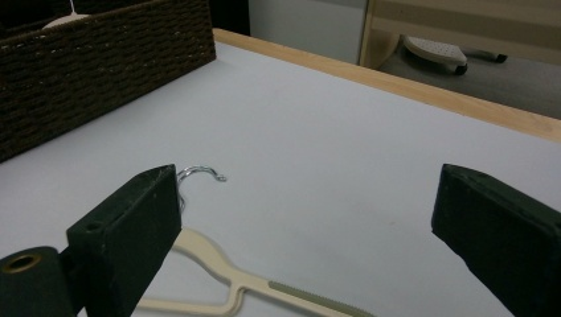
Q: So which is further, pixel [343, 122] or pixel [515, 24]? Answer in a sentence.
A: Pixel [515, 24] sits farther back.
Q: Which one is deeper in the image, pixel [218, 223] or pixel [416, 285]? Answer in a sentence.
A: My answer is pixel [218, 223].
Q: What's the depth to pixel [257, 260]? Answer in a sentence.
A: Pixel [257, 260] sits about 9.6 inches away.
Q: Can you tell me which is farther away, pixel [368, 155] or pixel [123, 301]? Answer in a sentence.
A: That's pixel [368, 155].
